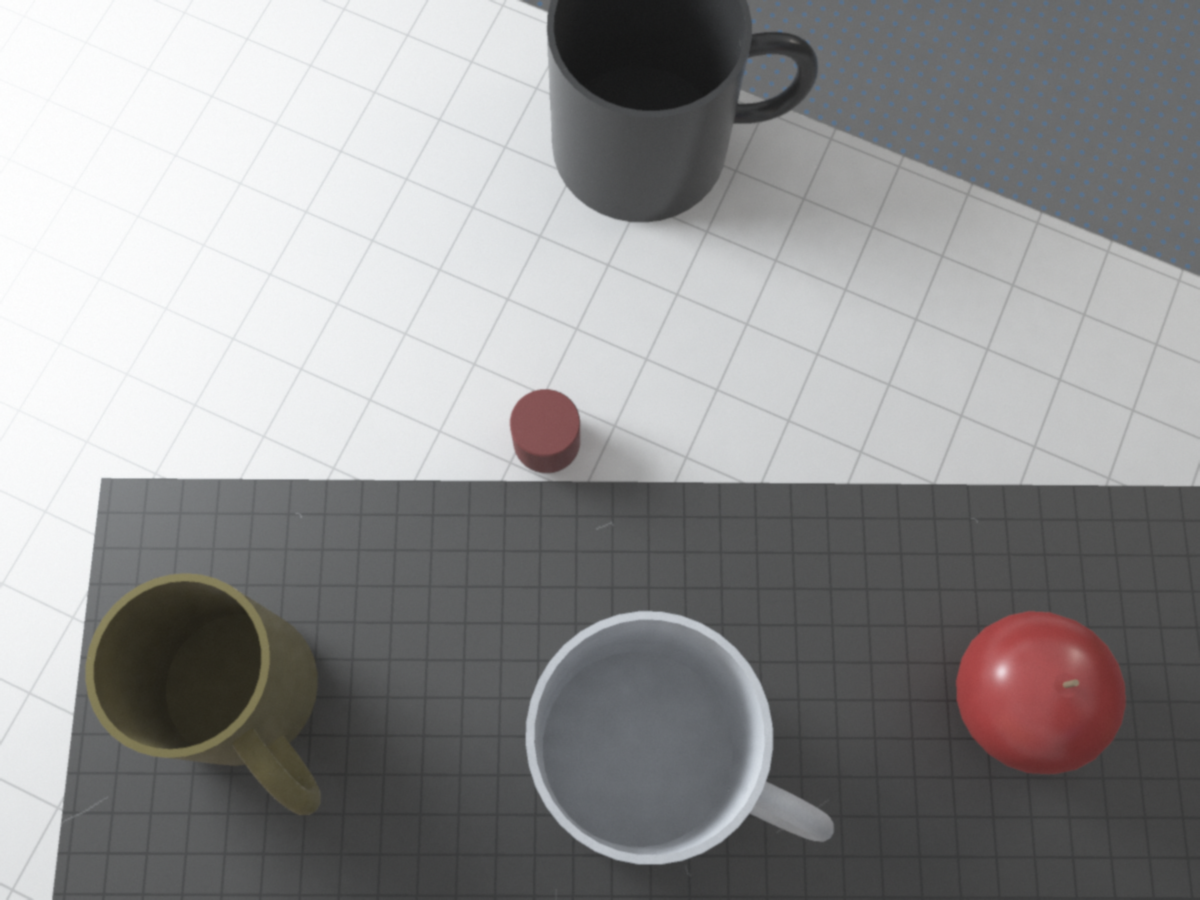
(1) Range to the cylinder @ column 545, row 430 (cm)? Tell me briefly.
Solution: Roughly 56.9cm from the viewpoint.
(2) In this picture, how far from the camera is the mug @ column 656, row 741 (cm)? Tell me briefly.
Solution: Depth: 55.8cm.
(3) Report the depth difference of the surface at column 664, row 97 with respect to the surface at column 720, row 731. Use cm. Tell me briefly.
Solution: Roughly 8.7cm farther from the camera.
